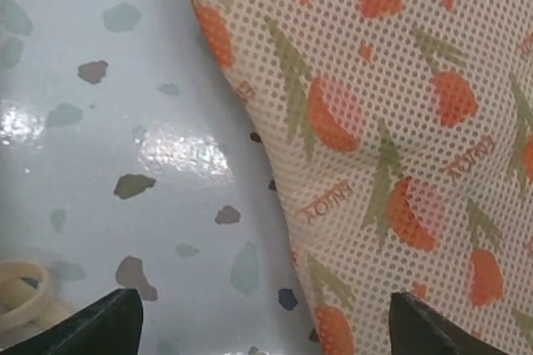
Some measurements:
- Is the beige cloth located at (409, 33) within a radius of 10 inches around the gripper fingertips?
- Yes.
